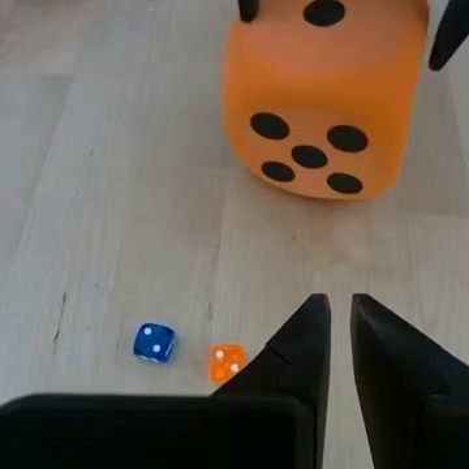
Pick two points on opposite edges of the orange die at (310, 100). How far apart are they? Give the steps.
True span ≈ 8.6 cm
Opposite edges: (222, 100), (414, 100)
Span in the image = 414 − 222 = 192 px
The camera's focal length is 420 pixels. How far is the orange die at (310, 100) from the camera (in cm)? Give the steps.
Distance = focal length × true span / span in the image = 420 × 8.6 / 192 = 18.8 cm
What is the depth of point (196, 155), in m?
0.25
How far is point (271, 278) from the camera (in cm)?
22.3
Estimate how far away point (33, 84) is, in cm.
25.2
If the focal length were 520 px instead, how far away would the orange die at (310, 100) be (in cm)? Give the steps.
Distance = focal length × true span / span in the image = 520 × 8.6 / 192 = 23.3 cm
